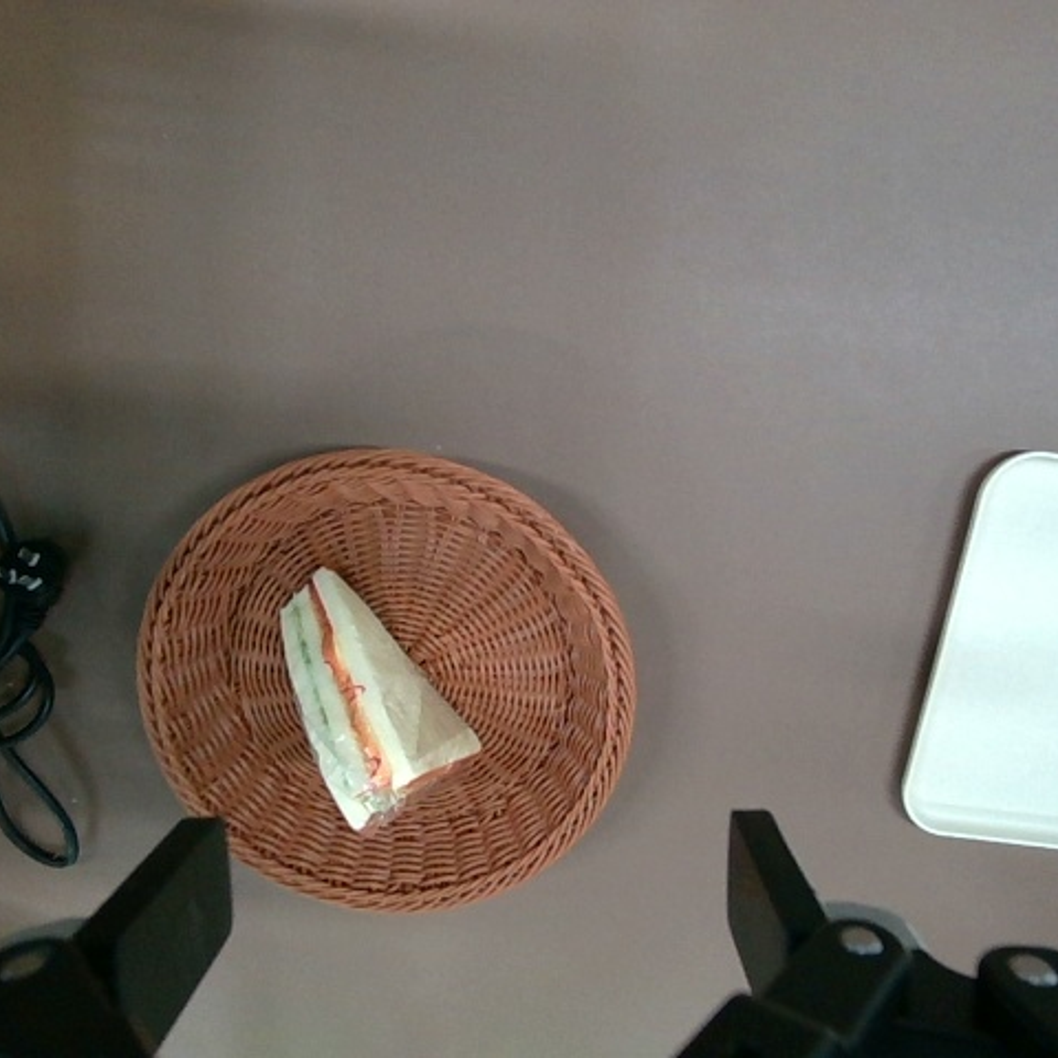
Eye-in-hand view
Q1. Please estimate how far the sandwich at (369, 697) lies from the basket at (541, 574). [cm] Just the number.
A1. 12.9

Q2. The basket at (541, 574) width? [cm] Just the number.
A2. 29.2

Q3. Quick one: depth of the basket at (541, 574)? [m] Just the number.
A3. 0.530

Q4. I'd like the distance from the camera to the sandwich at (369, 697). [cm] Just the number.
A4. 46.3

